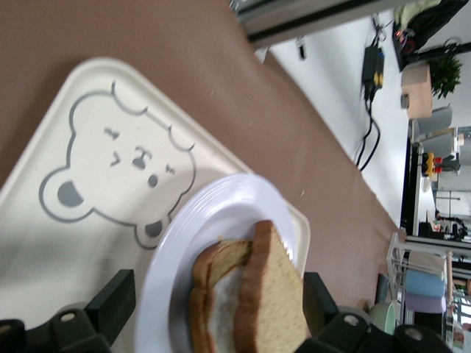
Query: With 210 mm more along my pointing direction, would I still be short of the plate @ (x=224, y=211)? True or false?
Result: false
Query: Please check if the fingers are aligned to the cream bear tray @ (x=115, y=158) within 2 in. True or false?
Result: false
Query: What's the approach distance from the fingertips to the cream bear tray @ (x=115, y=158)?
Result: That'd be 4.7 cm.
